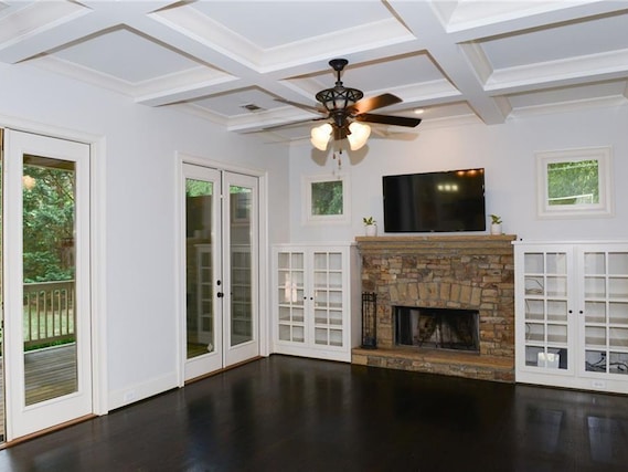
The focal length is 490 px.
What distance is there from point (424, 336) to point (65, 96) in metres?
4.87

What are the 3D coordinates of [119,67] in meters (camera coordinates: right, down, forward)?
(-1.65, -1.43, 4.13)

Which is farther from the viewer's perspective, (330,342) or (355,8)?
(330,342)

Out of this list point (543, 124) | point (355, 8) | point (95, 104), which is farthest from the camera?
point (543, 124)

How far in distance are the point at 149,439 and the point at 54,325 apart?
125 cm

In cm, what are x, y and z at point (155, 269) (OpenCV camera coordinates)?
(-160, 33, 491)

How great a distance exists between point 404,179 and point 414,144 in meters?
0.50

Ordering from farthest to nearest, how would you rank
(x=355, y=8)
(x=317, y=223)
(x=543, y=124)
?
(x=317, y=223) > (x=543, y=124) > (x=355, y=8)

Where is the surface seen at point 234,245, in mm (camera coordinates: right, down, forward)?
(-1004, 126, 6171)

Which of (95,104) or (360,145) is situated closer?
(360,145)

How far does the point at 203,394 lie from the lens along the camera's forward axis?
4948mm

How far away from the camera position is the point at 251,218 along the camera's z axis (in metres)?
6.50

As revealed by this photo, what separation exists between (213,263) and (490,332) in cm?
331

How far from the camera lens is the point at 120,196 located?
4.53 meters

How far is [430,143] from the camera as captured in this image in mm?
6180

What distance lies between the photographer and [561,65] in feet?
14.0

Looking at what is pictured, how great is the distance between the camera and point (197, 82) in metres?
4.30

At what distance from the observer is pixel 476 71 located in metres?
4.03

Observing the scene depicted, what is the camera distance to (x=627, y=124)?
524cm

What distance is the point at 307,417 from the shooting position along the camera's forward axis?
169 inches

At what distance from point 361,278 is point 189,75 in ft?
11.3

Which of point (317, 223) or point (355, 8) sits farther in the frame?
point (317, 223)

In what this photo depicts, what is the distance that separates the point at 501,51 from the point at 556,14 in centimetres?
97
